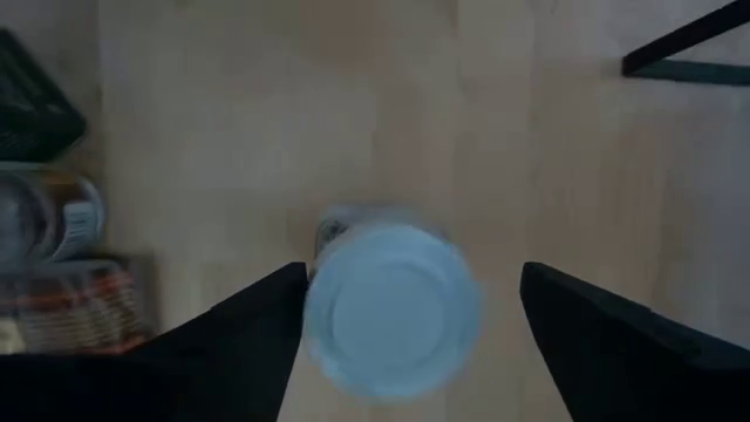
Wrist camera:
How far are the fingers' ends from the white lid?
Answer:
The fingertips are 0.7 in from the white lid.
